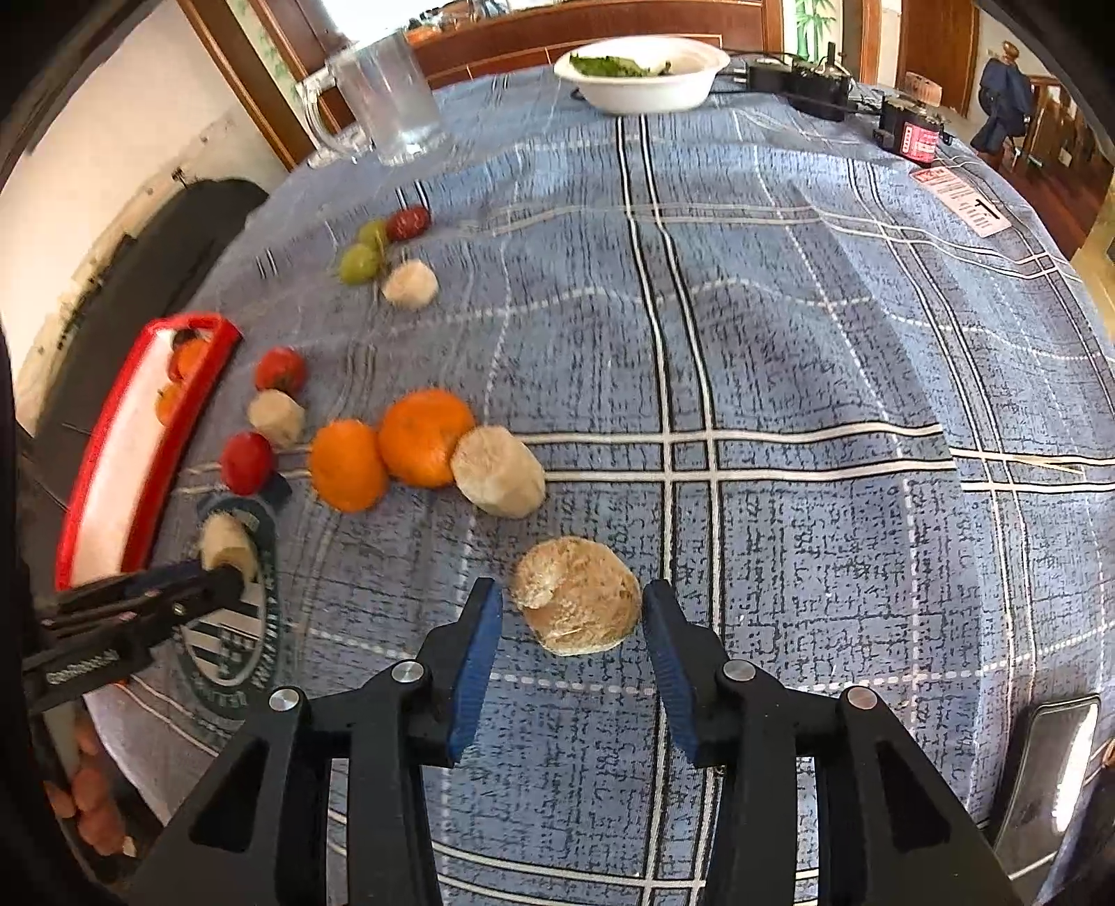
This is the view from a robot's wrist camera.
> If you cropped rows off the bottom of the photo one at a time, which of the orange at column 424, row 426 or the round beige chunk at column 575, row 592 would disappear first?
the round beige chunk
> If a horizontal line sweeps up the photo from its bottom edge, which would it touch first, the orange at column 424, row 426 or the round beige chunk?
the round beige chunk
